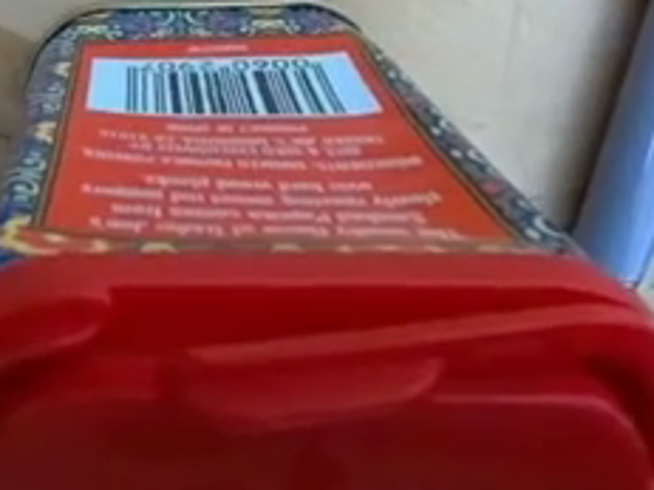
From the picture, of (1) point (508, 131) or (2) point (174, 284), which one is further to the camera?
(1) point (508, 131)

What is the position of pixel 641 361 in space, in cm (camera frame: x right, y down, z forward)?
(1.8, 0.6, 5.8)

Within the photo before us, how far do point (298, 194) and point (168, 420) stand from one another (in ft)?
0.069

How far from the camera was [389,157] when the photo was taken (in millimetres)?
75

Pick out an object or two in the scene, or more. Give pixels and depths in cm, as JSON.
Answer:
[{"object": "red-lidded patterned spice tin", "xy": [216, 177], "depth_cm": 6.8}]

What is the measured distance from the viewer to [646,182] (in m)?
0.150

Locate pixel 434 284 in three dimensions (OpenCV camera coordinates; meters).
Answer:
(0.006, 0.002, 0.056)

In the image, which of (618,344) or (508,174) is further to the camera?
(508,174)

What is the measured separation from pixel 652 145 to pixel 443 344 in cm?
10.4

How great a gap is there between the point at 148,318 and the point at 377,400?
0.014m

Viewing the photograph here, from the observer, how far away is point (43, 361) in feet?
0.164

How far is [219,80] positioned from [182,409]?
0.046 meters

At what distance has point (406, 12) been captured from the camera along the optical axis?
0.133m

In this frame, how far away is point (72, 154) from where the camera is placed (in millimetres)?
70

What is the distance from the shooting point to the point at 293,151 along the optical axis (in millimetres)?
74

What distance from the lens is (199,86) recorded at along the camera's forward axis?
0.089 metres

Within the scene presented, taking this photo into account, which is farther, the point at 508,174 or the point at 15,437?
the point at 508,174

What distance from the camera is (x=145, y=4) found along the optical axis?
121 millimetres
